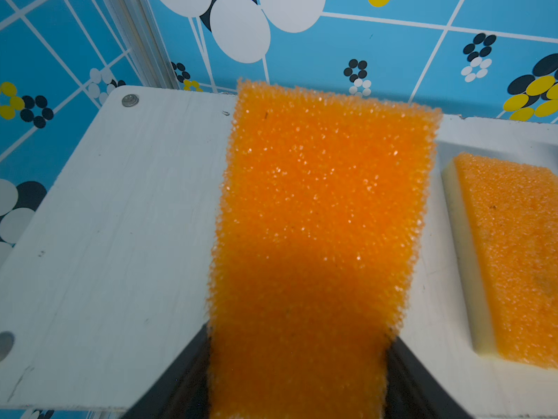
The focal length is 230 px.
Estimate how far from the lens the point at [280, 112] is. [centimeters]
6.8
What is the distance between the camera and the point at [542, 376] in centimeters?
11.7
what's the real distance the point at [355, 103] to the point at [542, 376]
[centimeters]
16.5
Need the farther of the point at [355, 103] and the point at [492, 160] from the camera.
point at [492, 160]
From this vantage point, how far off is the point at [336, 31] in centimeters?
32.4
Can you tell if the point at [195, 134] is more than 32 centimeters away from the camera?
no
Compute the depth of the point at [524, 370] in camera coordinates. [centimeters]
11.8
